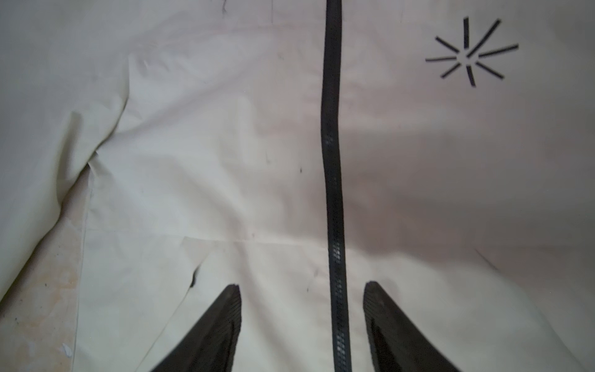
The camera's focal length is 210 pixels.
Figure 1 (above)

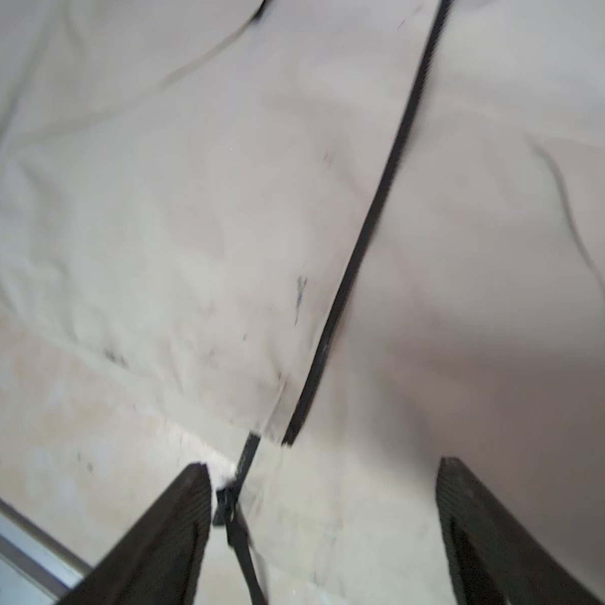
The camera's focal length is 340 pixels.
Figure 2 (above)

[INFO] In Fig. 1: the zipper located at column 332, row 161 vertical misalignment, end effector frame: up: 0.028 m
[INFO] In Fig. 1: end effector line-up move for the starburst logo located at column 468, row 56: right: 0.121 m, up: 0.097 m
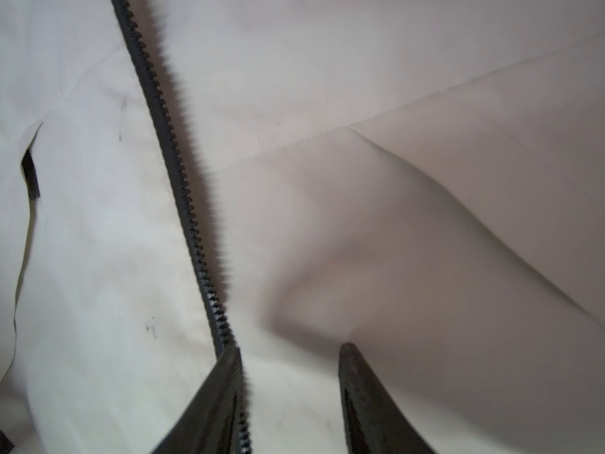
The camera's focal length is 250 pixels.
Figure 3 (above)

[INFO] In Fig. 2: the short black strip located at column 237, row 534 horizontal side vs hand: left
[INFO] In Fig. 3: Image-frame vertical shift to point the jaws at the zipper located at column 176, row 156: up
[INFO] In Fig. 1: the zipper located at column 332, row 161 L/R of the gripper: right
